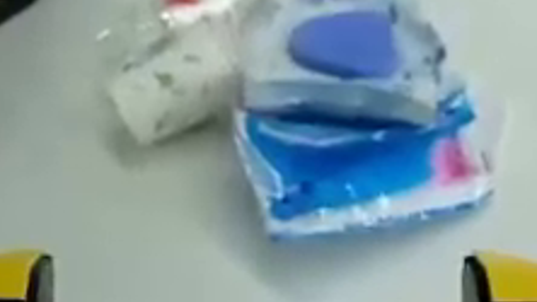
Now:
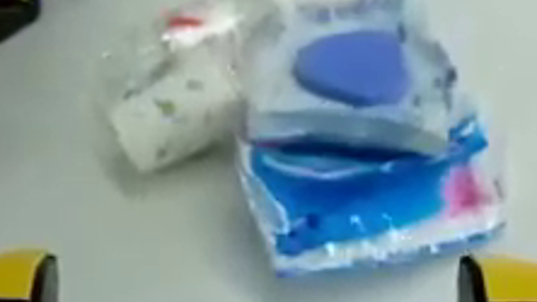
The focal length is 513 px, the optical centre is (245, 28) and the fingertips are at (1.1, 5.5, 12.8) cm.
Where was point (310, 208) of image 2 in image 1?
[304, 175]
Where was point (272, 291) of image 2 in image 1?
[266, 255]
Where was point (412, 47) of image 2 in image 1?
[403, 28]
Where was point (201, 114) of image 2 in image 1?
[199, 87]
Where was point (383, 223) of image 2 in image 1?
[374, 190]
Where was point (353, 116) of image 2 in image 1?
[347, 86]
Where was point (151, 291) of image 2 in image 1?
[149, 258]
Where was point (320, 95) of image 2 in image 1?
[314, 70]
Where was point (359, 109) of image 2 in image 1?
[352, 81]
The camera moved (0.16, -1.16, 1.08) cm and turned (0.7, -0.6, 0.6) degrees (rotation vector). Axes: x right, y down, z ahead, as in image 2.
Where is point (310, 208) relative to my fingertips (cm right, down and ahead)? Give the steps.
Match in image 1: (304, 175)
Lens distortion: too large to triangulate
Estimated depth ≈ 24.3 cm
Right of the camera ≈ 3.2 cm
Down from the camera ≈ 9.0 cm
Offset = (right, down, depth) − fingertips = (3.2, 9.0, 24.3) − (1.1, 5.5, 12.8) = (2.1, 3.5, 11.5) cm
Is that point where the fingertips would close? no
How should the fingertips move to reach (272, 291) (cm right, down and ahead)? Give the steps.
Match in image 1: (266, 255)
Lens distortion: too large to triangulate
Estimated depth ≈ 24.2 cm
Right of the camera ≈ 1.4 cm
Down from the camera ≈ 13.7 cm
Offset = (right, down, depth) − fingertips = (1.4, 13.7, 24.2) − (1.1, 5.5, 12.8) = (0.3, 8.2, 11.4) cm
Is that point where the fingertips would close? no
